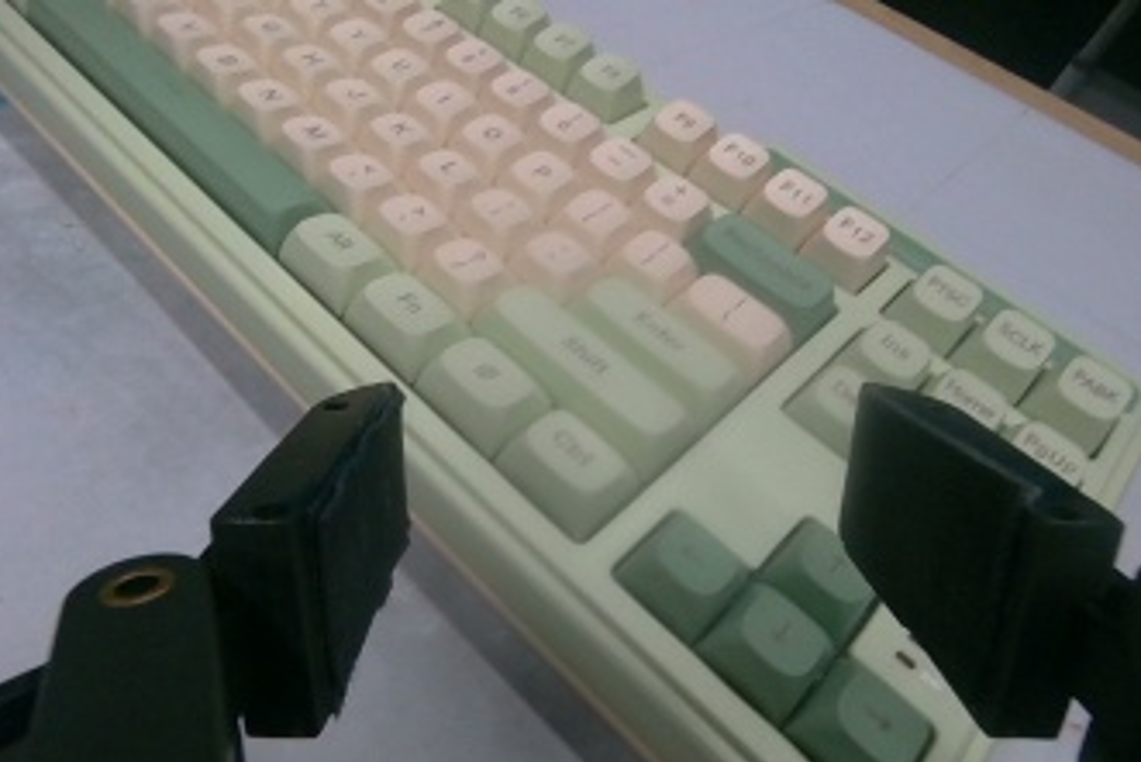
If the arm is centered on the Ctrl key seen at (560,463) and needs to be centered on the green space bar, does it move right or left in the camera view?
Left

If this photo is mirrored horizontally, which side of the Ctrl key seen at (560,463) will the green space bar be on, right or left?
Right

